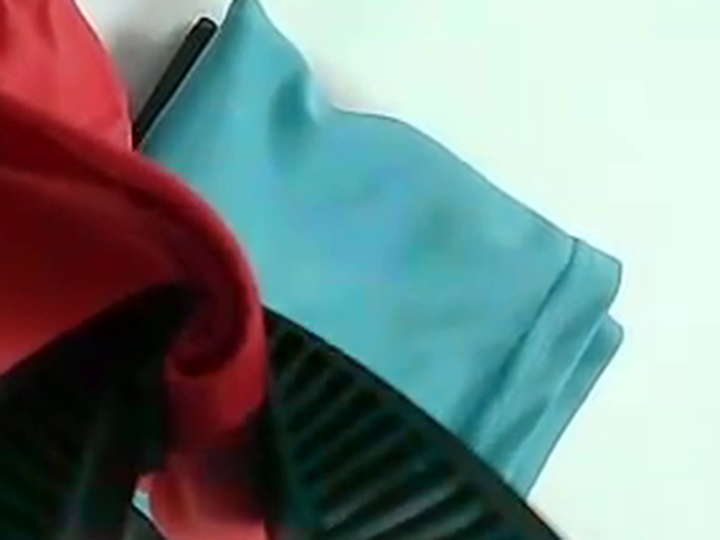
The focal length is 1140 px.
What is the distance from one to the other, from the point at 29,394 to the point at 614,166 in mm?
372

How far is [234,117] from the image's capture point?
1.055 feet

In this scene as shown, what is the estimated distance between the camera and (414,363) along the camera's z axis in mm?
362

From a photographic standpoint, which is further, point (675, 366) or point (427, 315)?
point (675, 366)

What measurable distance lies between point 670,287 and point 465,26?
13.7 centimetres

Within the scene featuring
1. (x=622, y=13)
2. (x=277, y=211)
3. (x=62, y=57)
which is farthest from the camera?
(x=622, y=13)

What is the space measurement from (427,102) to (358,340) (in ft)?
0.34

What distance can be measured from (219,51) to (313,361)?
0.22 m

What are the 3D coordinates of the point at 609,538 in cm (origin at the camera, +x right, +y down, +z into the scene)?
(9.2, 9.9, 44.6)

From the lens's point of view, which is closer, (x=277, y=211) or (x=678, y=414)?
(x=277, y=211)

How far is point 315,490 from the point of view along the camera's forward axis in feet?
0.34

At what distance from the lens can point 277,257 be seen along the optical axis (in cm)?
33.6

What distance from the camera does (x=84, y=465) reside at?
10.4 cm

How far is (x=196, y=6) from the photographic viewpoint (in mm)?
364

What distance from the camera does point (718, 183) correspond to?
0.49 meters

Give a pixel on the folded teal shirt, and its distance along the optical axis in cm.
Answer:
(434,242), 36.7 cm

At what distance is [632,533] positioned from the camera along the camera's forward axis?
45.3cm

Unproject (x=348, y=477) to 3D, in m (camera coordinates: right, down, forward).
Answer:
(-0.001, 0.019, 0.105)
